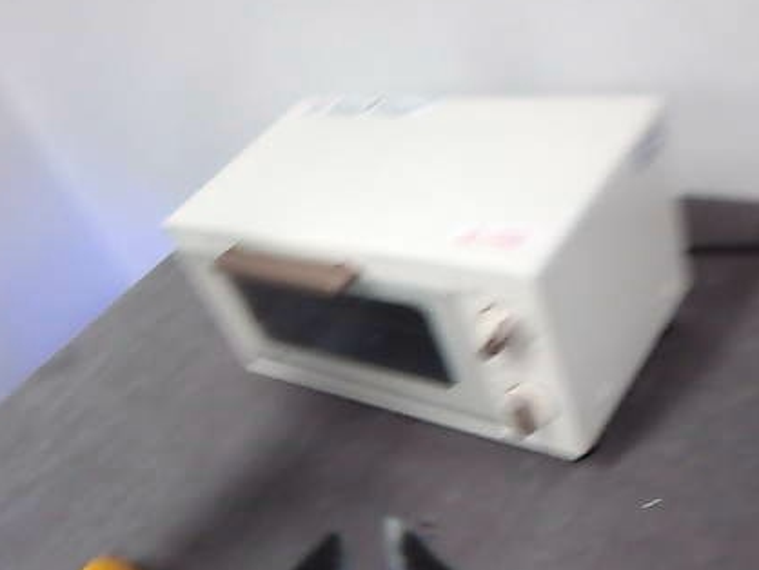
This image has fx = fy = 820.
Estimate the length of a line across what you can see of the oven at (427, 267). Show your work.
Real size ≈ 26.5 cm
Edges: (427, 102), (427, 420)
Size in the image = 420 - 102 = 318 px
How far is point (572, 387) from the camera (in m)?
0.56
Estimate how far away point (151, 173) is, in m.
1.39
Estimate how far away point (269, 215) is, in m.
0.64
